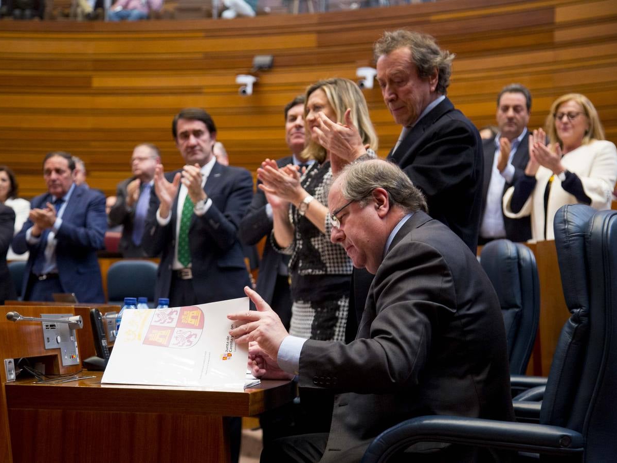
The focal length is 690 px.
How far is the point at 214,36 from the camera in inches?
279

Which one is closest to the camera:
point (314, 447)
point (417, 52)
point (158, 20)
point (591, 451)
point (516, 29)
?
point (591, 451)

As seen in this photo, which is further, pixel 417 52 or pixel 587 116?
pixel 587 116

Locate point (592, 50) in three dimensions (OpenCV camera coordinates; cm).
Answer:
(228, -145, 561)

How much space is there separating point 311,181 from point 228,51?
198 inches

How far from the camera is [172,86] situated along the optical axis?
23.5 feet

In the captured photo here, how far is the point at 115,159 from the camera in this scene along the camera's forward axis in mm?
7196

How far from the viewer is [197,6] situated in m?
7.19

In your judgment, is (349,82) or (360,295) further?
(349,82)

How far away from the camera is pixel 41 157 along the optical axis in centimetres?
723

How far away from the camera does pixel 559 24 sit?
18.9ft

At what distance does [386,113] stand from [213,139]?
348cm

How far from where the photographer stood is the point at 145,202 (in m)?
5.07

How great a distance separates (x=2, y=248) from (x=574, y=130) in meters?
3.02

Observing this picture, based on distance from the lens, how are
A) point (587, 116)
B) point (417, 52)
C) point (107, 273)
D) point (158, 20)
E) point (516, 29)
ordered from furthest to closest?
point (158, 20), point (516, 29), point (107, 273), point (587, 116), point (417, 52)

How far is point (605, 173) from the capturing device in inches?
128

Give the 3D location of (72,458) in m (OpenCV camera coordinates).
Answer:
(-0.51, 0.49, 1.51)

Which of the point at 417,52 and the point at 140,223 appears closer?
the point at 417,52

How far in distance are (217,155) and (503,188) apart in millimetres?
1960

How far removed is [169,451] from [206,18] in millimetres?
6345

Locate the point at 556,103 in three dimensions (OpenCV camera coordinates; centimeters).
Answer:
(124, -64, 351)

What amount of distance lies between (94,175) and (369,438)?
252 inches

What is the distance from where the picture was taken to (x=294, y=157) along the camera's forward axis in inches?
118
